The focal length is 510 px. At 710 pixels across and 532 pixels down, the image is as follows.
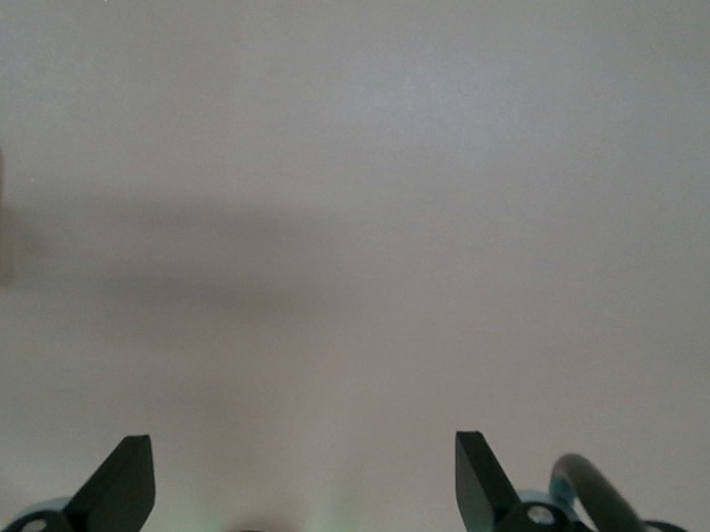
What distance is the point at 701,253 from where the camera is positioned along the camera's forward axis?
64.7cm

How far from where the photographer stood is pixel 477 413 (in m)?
0.686

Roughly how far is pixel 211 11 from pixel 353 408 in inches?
20.14

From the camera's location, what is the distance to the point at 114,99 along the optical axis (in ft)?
1.890

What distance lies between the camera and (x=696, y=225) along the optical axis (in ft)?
2.095

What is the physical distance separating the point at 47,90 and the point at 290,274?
0.354m

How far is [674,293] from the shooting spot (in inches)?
25.91

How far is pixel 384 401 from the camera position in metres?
0.677

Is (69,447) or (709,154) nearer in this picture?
(709,154)

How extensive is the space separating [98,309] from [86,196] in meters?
0.141

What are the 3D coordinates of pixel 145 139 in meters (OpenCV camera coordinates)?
(-0.246, -0.148, 0.588)

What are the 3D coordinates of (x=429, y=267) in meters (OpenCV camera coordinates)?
(0.092, 0.002, 0.638)

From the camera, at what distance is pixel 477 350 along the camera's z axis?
665 millimetres

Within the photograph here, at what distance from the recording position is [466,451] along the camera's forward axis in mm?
137

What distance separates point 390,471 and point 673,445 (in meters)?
0.386

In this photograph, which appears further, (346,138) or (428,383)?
(428,383)

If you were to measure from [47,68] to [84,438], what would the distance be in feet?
1.544

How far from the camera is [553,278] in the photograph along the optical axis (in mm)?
647

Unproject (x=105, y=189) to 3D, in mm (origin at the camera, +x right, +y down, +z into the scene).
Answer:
(-299, -91, 599)

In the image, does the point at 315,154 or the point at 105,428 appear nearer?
the point at 315,154

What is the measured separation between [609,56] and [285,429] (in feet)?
1.985
